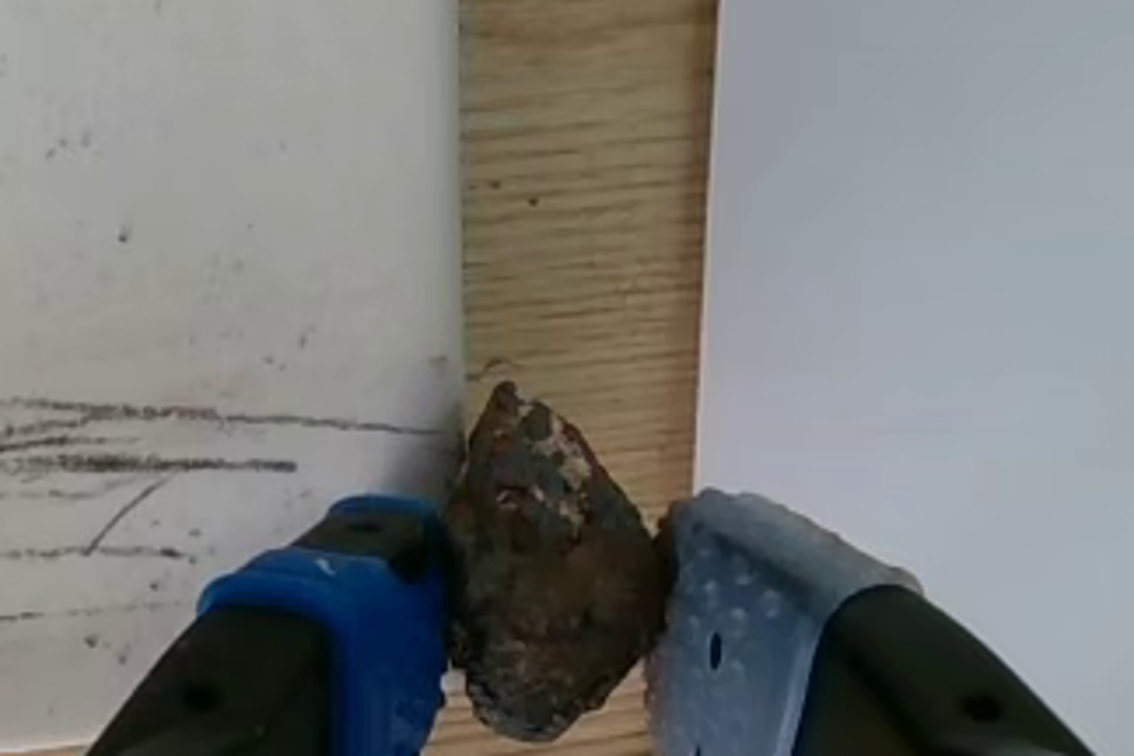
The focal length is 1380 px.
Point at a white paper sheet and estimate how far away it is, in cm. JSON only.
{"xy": [1125, 176], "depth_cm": 12.3}
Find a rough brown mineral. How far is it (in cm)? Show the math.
Pixel: (558, 561)
Edges: (451, 565), (658, 554)
Apparent size = sqrt((658 - 451)^2 + (565 - 554)^2) = 207 px
Physical size ≈ 2.0 cm
Depth = focal length * physical size / apparent size = 1380 * 2.0 / 207 = 13.3 cm
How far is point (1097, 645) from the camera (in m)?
0.15
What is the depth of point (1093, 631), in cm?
14.7
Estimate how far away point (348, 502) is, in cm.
11.2
